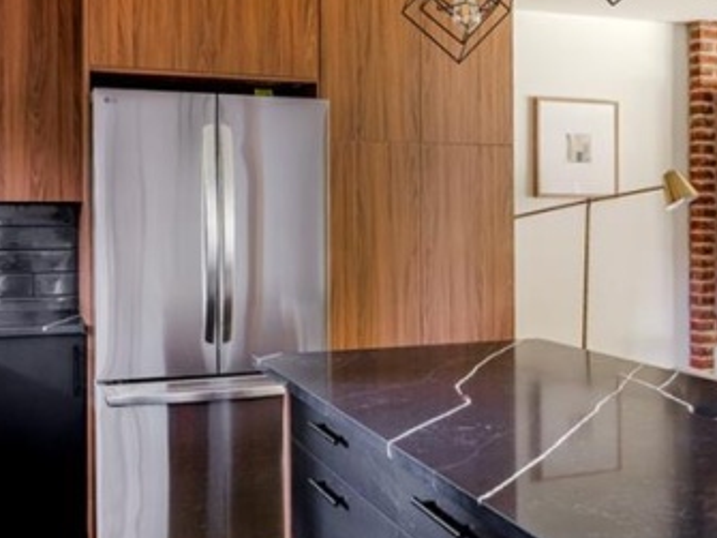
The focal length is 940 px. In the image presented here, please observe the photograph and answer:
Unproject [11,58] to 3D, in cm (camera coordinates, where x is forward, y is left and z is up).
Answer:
(377, 138, 84)

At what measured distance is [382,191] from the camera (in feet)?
13.1

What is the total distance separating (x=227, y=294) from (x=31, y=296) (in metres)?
0.99

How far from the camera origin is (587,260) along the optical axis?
5158mm

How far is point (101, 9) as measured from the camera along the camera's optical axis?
361 cm

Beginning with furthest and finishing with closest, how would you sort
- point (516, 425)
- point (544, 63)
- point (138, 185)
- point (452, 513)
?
1. point (544, 63)
2. point (138, 185)
3. point (516, 425)
4. point (452, 513)

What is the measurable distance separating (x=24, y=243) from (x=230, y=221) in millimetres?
1017

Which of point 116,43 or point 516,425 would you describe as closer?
point 516,425

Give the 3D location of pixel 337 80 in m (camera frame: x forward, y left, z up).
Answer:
(3.91, 0.09, 0.79)

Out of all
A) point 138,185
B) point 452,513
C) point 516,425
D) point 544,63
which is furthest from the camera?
point 544,63

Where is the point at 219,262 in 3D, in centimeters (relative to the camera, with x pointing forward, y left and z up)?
(359, 52, 3)

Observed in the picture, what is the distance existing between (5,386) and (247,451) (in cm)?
92

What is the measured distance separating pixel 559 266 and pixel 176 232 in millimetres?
2473

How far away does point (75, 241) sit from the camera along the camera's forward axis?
408 cm

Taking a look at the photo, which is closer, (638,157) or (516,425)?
(516,425)

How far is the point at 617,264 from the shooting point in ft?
17.6

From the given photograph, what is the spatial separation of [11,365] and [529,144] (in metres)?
2.91

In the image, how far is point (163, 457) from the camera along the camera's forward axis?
141 inches

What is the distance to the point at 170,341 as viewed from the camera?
3.57 m

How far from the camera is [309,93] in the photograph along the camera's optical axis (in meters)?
4.03

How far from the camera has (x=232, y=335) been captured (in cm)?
363

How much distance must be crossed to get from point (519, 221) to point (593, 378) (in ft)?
9.68

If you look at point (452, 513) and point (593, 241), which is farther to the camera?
point (593, 241)
